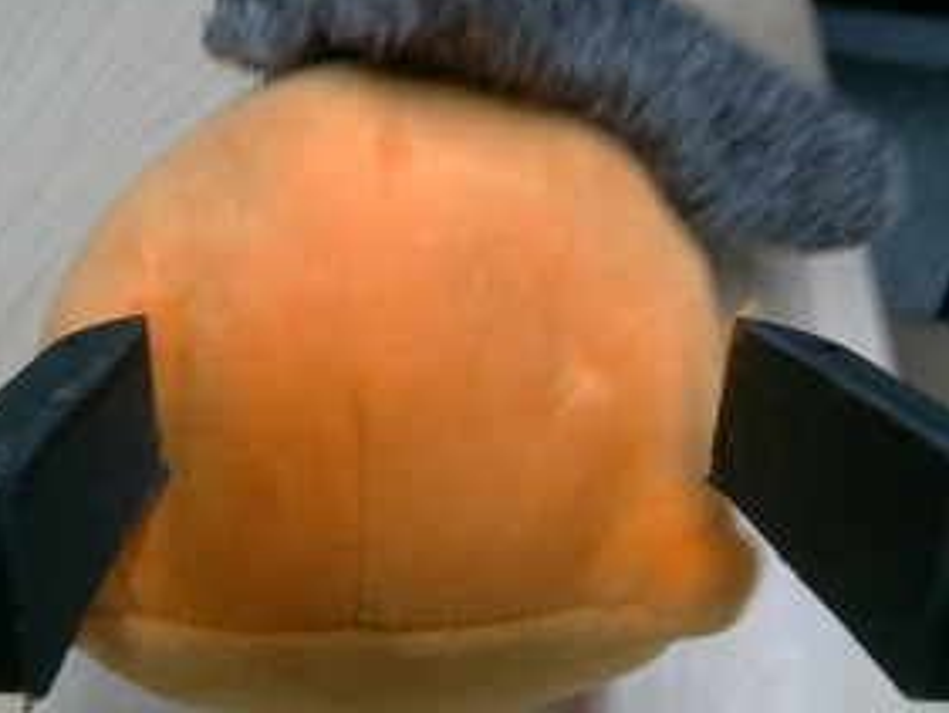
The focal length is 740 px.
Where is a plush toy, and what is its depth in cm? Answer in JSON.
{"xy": [403, 251], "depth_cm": 8.9}
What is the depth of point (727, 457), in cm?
9.3
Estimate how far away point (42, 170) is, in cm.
28.9
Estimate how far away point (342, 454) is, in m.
0.086
